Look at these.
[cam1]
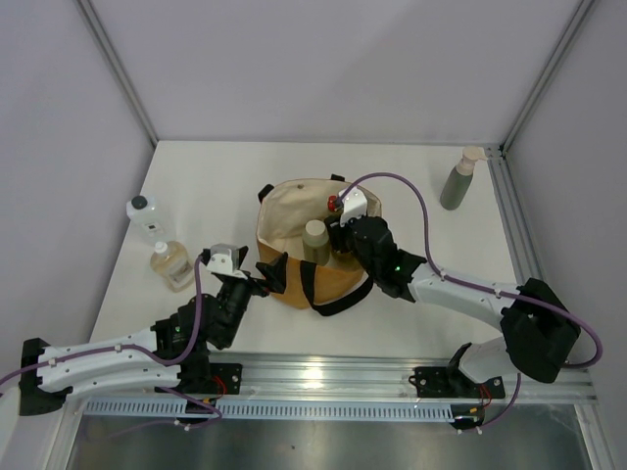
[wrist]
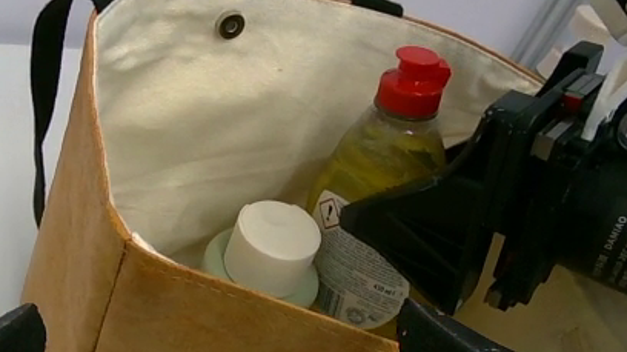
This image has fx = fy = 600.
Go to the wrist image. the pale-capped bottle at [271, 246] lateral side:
Right.
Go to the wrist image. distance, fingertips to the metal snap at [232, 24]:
185 millimeters.
